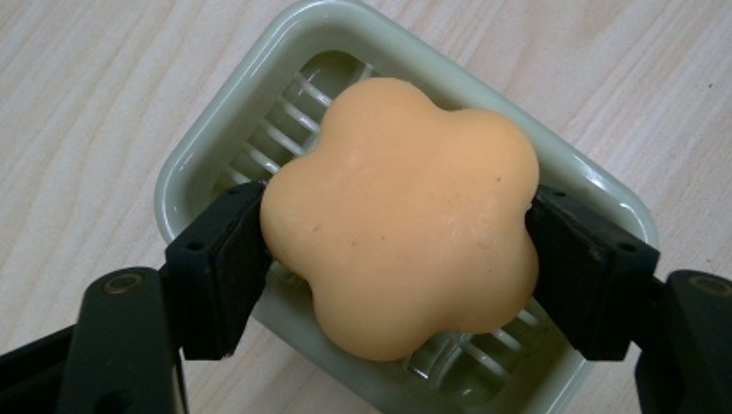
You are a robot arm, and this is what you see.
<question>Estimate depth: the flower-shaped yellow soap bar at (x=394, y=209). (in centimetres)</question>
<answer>Somewhere near 8 centimetres.</answer>
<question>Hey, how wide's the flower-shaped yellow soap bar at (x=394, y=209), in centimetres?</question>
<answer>Maybe 6 centimetres.</answer>
